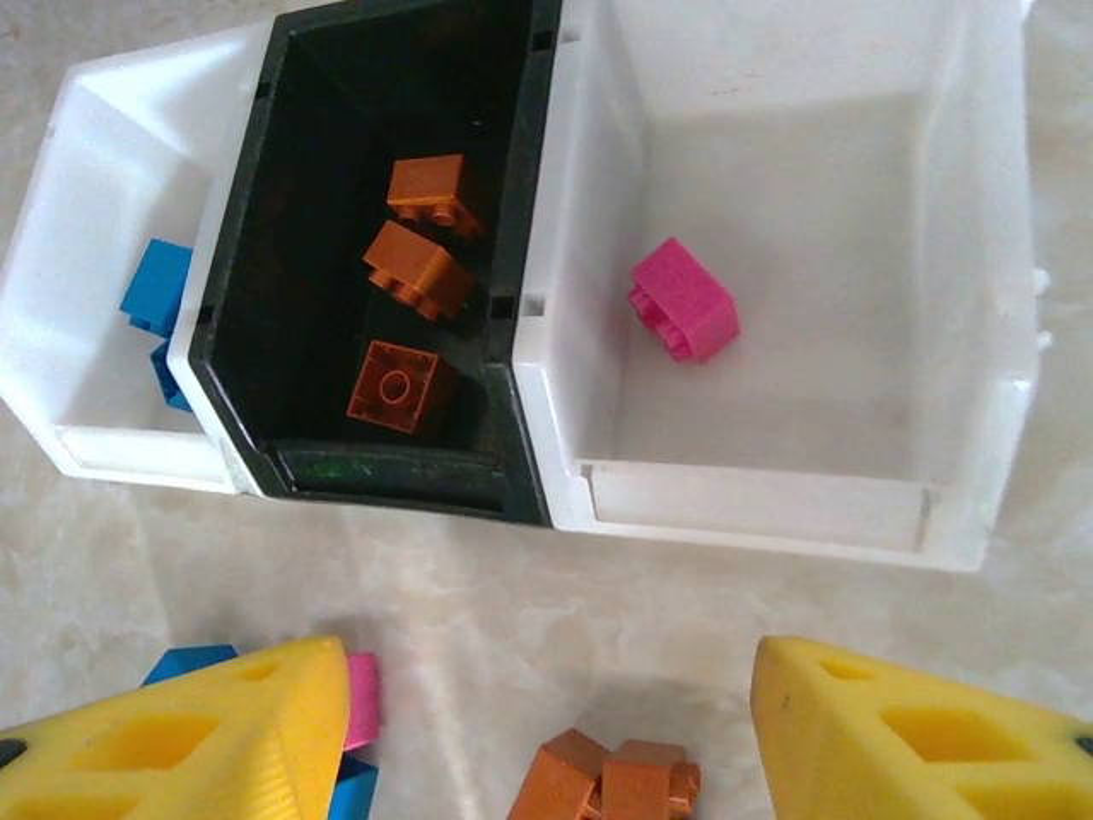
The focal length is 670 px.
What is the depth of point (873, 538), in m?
0.182
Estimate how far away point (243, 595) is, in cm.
29.2
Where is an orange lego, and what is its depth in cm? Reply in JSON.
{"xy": [403, 388], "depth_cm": 26.7}
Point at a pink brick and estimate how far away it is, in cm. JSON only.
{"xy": [680, 303], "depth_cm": 21.8}
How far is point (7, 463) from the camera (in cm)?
37.0
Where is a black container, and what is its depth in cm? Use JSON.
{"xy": [373, 84], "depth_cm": 27.1}
